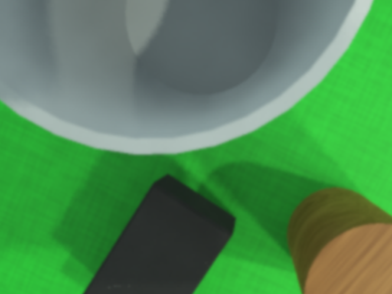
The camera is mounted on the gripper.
Tell me how far into the scene the spot at column 6, row 245 sits, measured from the camera. In mm, please. No need to be exact. The distance between the camera and the spot at column 6, row 245 comes out to 222 mm.
Tell which is farther away: the block near column 157, row 263 or the cylinder near column 366, row 275. Of the block near column 157, row 263 and the cylinder near column 366, row 275, the one farther from the camera is the block.
Need to know if the spot at column 68, row 54 is further from the camera than the spot at column 340, row 69. no
If I'm looking through this camera, how far away is the spot at column 335, row 131? In mm, please. No need to be exact. The distance from the camera to the spot at column 335, row 131 is 204 mm.
From where this photo was taken, how far away is the spot at column 40, row 179? In mm, please. No need to be exact. The distance between the camera and the spot at column 40, row 179 comes out to 219 mm.
Checking: how far is the block near column 157, row 263 from the cylinder near column 366, row 275? In mm, please. No need to be exact. Straight-line distance, the block near column 157, row 263 to the cylinder near column 366, row 275: 77 mm.
